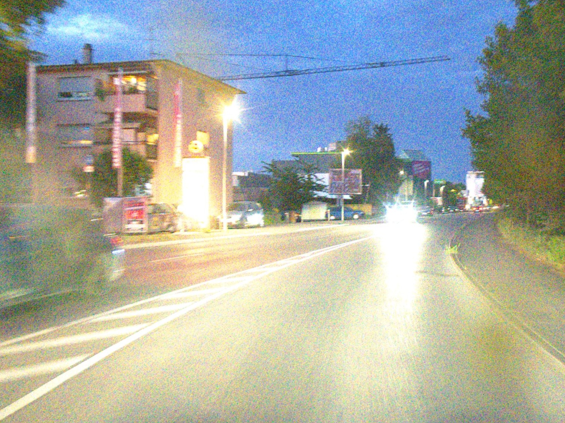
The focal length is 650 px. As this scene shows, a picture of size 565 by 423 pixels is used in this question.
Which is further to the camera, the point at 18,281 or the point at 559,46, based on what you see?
the point at 559,46

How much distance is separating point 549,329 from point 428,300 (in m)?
2.93

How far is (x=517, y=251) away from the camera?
17.7 m

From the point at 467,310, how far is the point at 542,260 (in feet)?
22.9

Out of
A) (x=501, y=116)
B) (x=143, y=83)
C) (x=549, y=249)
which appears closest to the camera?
(x=549, y=249)

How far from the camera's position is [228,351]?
260 inches

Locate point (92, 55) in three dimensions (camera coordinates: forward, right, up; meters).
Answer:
(48.11, -13.76, 10.84)

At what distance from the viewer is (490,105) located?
31517mm

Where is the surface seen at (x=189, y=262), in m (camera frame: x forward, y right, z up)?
(16.52, -2.33, -1.22)

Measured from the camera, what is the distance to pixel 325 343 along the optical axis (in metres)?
6.94

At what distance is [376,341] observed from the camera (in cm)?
707

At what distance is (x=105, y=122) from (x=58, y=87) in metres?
5.59

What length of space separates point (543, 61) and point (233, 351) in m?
8.41

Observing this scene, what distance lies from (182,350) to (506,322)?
419 cm

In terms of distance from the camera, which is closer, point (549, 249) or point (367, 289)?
point (367, 289)

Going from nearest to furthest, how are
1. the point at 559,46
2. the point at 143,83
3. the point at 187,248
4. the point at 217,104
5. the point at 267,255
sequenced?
the point at 559,46 < the point at 267,255 < the point at 187,248 < the point at 143,83 < the point at 217,104

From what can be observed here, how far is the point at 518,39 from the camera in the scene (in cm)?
1277

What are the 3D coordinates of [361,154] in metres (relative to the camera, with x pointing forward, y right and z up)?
(71.85, 8.83, 6.06)

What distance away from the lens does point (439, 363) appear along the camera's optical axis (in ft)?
20.1

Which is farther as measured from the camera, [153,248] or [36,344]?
[153,248]

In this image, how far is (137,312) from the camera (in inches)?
348

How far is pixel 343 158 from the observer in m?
73.2

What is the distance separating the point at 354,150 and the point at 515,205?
34548 millimetres
